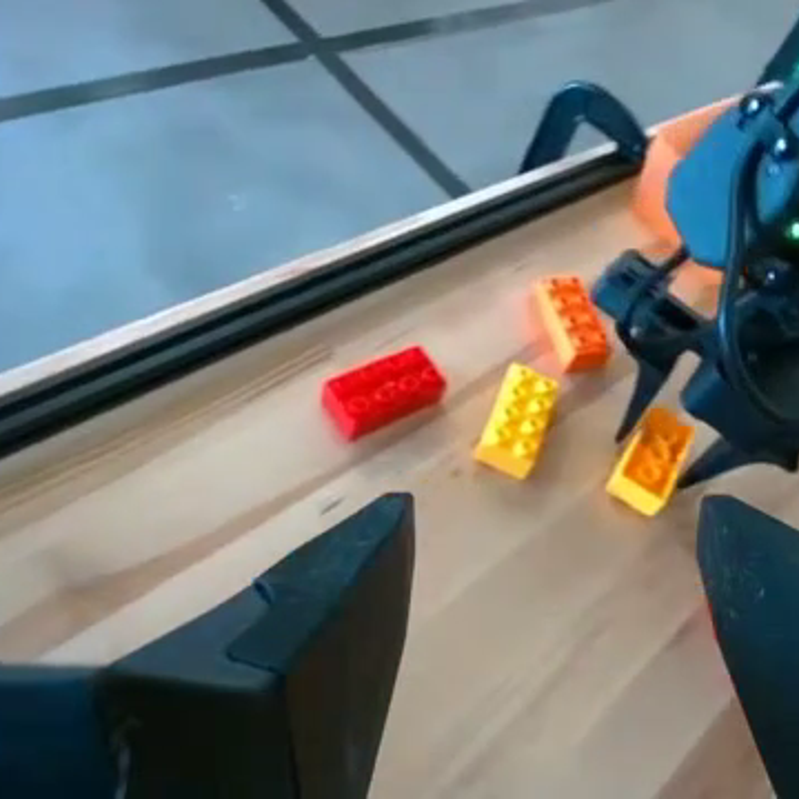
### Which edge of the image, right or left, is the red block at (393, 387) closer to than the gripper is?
Left.

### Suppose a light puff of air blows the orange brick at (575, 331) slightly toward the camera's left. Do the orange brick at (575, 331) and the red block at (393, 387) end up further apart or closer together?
Closer together.

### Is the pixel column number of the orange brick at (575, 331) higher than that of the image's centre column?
Yes.

